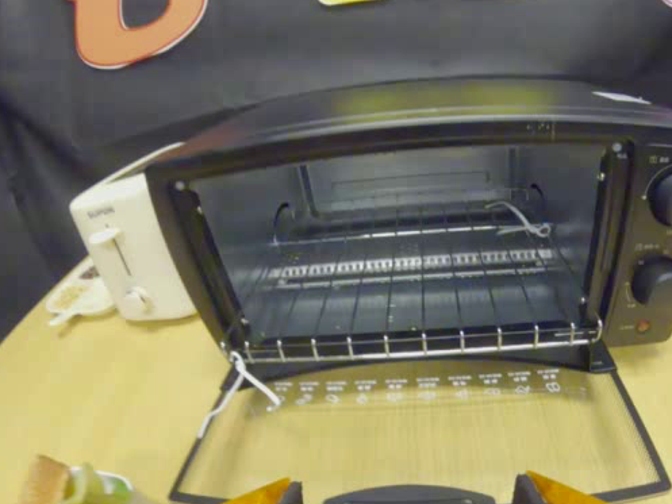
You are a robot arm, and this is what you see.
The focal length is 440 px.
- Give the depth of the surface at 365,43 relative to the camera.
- ~0.588 metres
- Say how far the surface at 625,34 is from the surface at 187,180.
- ~0.692 metres
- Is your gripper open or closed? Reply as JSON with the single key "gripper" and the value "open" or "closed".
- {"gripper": "open"}
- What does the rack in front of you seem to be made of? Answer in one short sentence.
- It seems to be made of shiny metal wire.
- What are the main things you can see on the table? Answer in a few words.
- Toaster oven, white toaster, small white dish
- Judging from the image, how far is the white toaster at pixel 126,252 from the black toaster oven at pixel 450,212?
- ~0.352 metres
